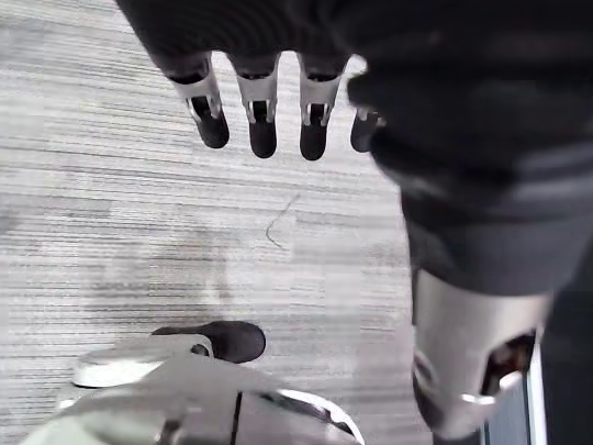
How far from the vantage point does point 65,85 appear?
586 millimetres

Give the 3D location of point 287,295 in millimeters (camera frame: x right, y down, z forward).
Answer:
(-16, 128, 586)

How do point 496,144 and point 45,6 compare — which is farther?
point 45,6

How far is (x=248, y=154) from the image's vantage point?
24.61 inches

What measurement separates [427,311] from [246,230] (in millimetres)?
526

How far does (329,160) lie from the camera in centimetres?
65.4

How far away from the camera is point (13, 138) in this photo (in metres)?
0.550

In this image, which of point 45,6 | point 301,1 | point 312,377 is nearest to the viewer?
point 301,1

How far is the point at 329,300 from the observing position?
0.598 m

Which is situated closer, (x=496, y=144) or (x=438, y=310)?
(x=496, y=144)

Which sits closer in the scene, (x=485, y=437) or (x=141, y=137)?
(x=485, y=437)

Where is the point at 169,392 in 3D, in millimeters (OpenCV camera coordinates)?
(-47, 63, 122)

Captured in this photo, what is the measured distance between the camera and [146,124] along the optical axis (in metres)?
0.600

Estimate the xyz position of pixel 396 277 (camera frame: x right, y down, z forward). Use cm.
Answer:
(19.2, 10.5, 63.0)

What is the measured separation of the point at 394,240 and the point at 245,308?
1.020ft

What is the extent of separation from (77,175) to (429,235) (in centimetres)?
63.0

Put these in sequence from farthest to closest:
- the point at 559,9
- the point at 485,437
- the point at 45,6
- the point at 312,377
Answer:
the point at 45,6 → the point at 312,377 → the point at 485,437 → the point at 559,9

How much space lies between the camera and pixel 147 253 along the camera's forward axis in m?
0.557

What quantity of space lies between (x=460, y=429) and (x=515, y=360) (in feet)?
0.116

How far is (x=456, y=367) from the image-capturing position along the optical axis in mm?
87

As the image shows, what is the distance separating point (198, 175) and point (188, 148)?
52mm

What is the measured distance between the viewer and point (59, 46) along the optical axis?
0.598 metres

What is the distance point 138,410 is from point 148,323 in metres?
0.476
